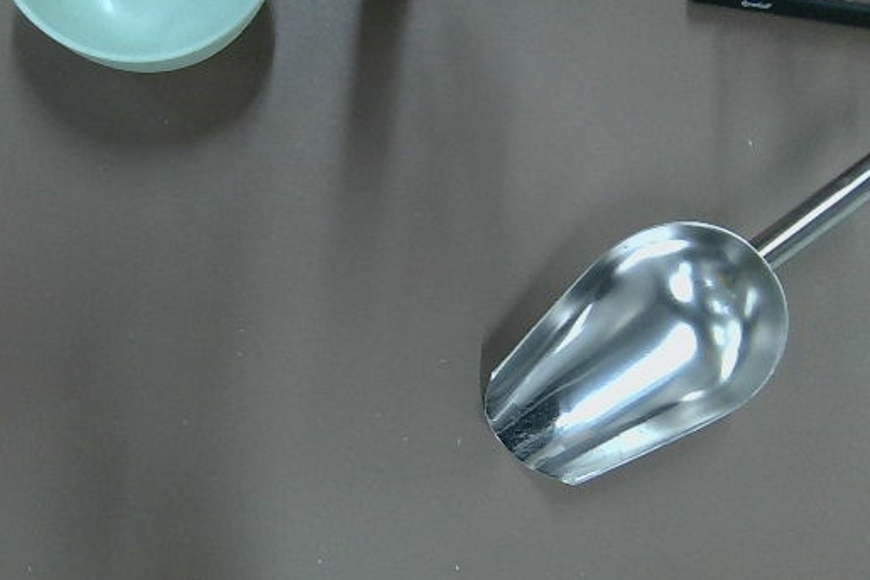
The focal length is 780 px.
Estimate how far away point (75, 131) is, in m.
0.402
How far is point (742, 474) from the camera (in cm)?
40.6
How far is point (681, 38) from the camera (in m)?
0.419
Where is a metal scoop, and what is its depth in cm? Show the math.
Location: (669, 332)
Endpoints: (650, 229), (736, 409)
Size in the image = sqrt((736 - 650)^2 + (409 - 229)^2) = 199 px
Real size: about 9.6 cm
Distance = focal length * real size / size in the image = 780 * 9.6 / 199 = 37.6 cm
